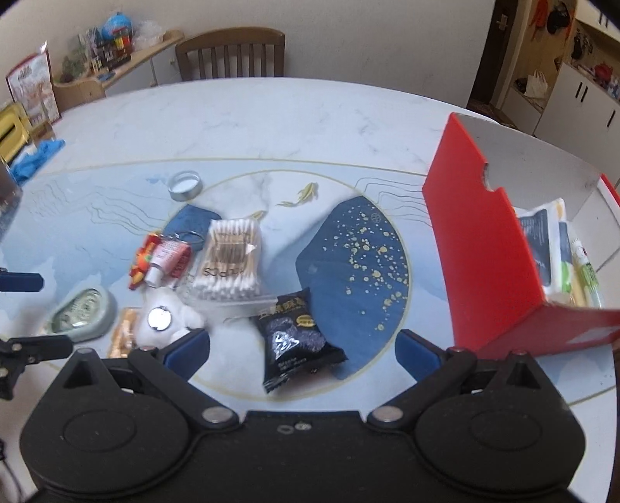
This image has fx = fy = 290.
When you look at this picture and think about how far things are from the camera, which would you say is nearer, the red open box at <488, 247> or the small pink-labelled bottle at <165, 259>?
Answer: The red open box, by the look of it.
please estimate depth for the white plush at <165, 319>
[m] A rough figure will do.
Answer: The camera is 0.20 metres from the white plush at <165, 319>.
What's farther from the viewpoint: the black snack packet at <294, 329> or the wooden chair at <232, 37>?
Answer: Looks like the wooden chair.
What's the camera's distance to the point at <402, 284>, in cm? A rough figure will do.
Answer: Somewhere near 25 centimetres.
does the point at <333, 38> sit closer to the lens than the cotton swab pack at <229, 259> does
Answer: no
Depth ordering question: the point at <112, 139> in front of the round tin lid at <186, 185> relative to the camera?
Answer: no
